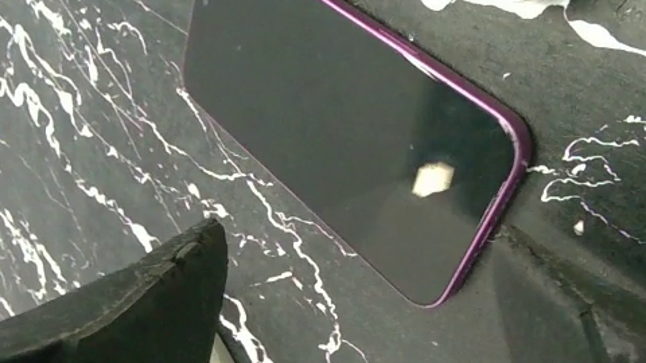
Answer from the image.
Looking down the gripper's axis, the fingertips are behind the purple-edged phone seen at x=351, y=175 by 4 cm.
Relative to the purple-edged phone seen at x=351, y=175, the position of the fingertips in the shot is lower.
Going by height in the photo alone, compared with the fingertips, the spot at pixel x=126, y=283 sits lower.
